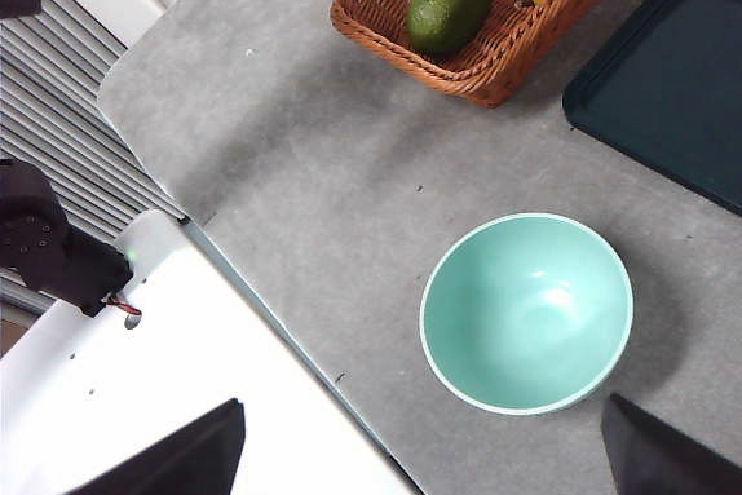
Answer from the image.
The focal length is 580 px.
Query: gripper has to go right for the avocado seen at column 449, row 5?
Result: yes
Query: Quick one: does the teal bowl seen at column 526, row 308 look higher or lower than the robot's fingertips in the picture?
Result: higher
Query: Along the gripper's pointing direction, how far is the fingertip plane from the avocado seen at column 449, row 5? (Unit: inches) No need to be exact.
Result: 16 inches
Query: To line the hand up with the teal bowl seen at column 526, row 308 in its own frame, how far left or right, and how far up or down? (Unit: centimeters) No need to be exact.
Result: 7 centimeters right; 8 centimeters down
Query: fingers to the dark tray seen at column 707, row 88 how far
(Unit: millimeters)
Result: 360 millimeters
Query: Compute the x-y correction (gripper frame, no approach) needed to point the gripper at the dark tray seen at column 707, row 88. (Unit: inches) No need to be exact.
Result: 7 inches right; 2 inches up
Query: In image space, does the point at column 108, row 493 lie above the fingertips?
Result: no
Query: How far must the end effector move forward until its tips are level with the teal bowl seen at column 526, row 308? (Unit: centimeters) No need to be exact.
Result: 24 centimeters
